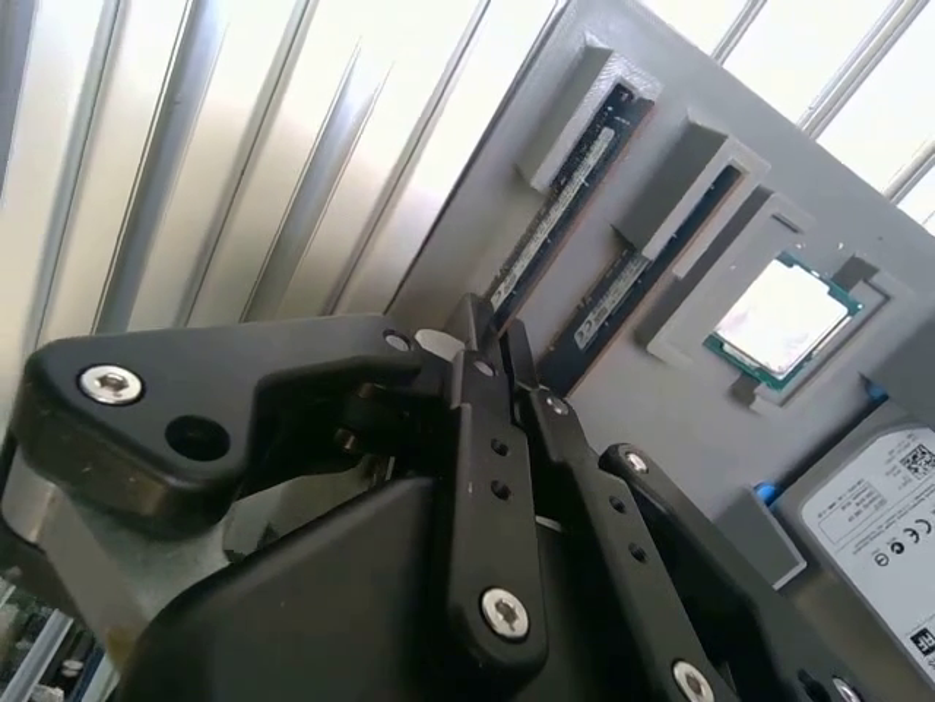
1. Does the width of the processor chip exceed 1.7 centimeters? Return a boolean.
true
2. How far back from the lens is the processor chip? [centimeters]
18.0
